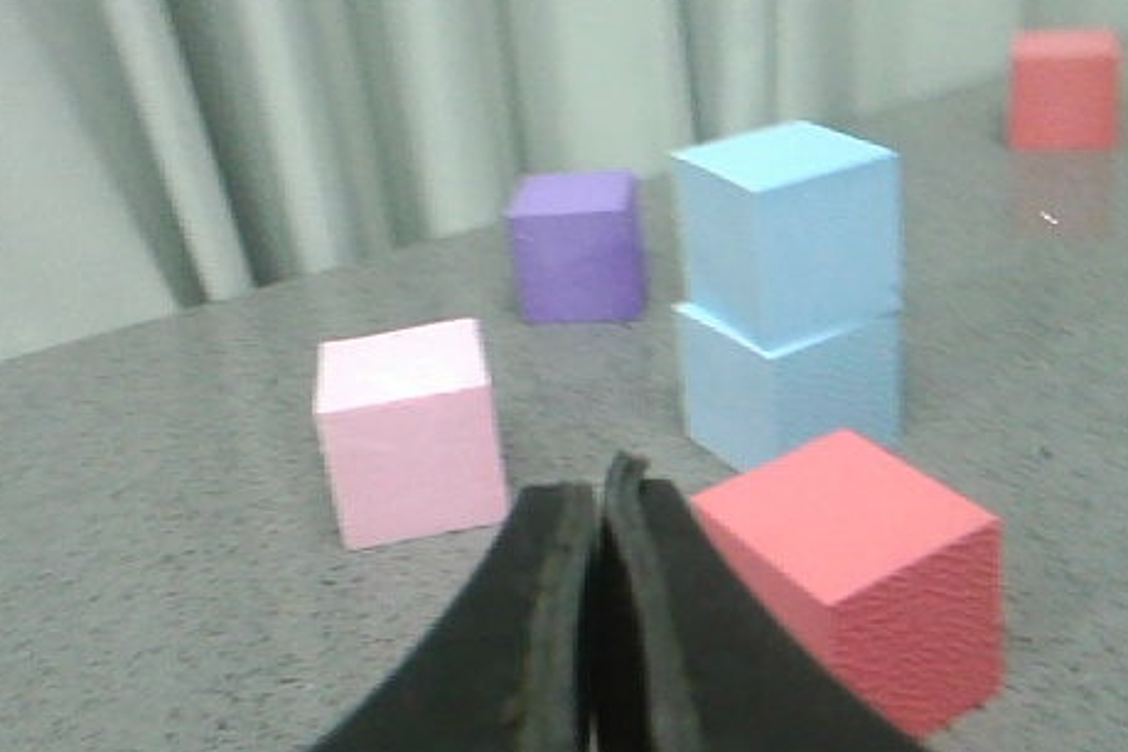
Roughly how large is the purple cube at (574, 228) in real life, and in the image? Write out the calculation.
Actual span ≈ 8.0 cm
Edges: (569, 172), (583, 321)
Apparent span = √((583 - 569)² + (321 - 172)²) = 150 px
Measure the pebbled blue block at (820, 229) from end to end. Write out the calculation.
Actual span ≈ 8.0 cm
Edges: (682, 247), (901, 220)
Apparent span = √((901 - 682)² + (247 - 220)²) = 221 px
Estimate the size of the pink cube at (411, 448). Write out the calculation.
Actual span ≈ 7.9 cm
Edges: (391, 333), (426, 534)
Apparent span = √((426 - 391)² + (534 - 333)²) = 204 px
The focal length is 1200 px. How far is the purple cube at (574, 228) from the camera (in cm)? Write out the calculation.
Depth = focal length × actual span / apparent span = 1200 × 8.0 / 150 = 64.0 cm
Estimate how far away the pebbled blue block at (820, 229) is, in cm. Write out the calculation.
Depth = focal length × actual span / apparent span = 1200 × 8.0 / 221 = 43.4 cm
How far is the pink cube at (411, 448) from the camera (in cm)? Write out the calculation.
Depth = focal length × actual span / apparent span = 1200 × 7.9 / 204 = 46.5 cm
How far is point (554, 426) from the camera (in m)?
0.514
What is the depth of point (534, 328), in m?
0.606
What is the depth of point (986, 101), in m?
0.854
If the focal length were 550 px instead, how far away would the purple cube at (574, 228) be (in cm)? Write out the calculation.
Depth = focal length × actual span / apparent span = 550 × 8.0 / 150 = 29.3 cm
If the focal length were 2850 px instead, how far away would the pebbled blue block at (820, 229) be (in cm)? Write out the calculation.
Depth = focal length × actual span / apparent span = 2850 × 8.0 / 221 = 103.2 cm
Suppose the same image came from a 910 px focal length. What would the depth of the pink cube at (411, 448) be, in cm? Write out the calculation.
Depth = focal length × actual span / apparent span = 910 × 7.9 / 204 = 35.2 cm
